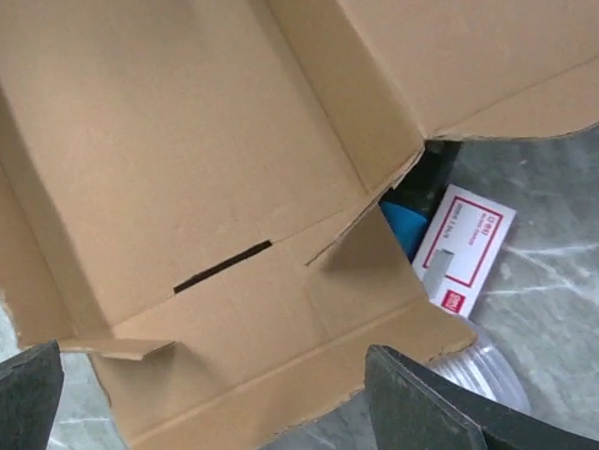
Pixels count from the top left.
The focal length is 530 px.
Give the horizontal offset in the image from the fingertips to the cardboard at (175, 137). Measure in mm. left: 28
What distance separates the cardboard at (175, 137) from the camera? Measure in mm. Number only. 301
